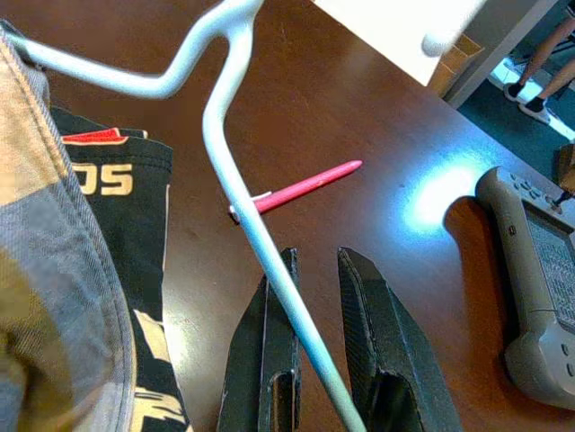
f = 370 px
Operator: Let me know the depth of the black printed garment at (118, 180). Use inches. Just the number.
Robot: 7.4
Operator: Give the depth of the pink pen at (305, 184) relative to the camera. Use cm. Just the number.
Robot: 28.8
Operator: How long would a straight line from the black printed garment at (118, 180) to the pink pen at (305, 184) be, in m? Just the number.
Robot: 0.142
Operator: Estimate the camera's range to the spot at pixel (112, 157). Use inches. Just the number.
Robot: 7.6
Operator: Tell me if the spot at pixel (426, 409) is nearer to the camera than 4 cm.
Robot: No
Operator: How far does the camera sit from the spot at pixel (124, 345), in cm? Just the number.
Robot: 12.9
